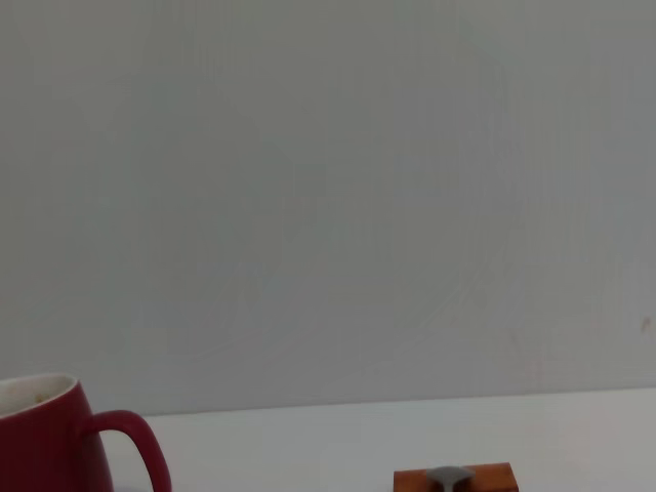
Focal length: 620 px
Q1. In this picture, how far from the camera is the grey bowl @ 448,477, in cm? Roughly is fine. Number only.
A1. 31

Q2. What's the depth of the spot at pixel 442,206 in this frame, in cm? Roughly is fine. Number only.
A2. 46

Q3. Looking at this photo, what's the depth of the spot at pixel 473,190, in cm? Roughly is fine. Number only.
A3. 45

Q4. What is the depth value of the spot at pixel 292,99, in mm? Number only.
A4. 458

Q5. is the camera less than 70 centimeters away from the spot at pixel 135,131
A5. yes

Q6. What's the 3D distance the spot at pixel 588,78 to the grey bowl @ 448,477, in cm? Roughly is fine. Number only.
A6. 29

